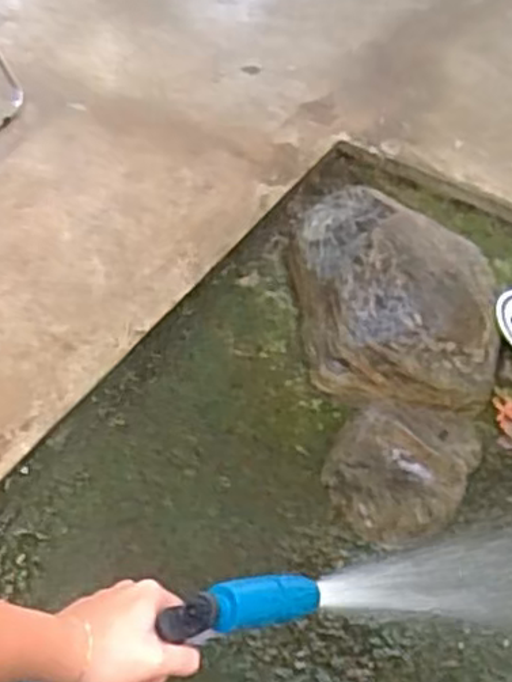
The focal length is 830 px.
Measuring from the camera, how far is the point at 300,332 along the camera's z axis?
5.221ft

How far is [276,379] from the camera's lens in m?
1.56

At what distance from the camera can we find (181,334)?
1.62 m

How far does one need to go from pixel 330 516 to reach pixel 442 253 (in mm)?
518

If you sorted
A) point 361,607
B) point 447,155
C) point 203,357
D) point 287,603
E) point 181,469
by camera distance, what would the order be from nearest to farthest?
point 287,603, point 361,607, point 181,469, point 203,357, point 447,155

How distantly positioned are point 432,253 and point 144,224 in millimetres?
626

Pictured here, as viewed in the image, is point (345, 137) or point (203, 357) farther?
point (345, 137)

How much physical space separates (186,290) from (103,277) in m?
0.17

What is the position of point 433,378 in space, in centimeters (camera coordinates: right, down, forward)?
(31.0, 6.5, 145.5)

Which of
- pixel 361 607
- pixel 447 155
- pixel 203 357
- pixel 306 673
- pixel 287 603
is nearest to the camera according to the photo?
pixel 287 603

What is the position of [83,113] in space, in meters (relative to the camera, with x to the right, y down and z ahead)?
(-0.429, -0.566, 2.041)

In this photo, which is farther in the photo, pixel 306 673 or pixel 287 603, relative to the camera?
pixel 306 673

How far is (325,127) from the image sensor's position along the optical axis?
2.03m

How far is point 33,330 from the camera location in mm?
1579

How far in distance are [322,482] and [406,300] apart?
35.6 cm

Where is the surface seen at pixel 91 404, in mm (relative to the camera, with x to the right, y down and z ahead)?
(-297, 113, 1509)

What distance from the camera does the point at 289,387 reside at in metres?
1.54

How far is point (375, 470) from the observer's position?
1.34m

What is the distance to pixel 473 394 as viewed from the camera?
146.3 cm

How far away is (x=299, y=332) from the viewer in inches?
62.75

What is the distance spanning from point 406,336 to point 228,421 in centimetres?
34.7

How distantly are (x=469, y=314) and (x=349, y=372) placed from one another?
0.24 metres
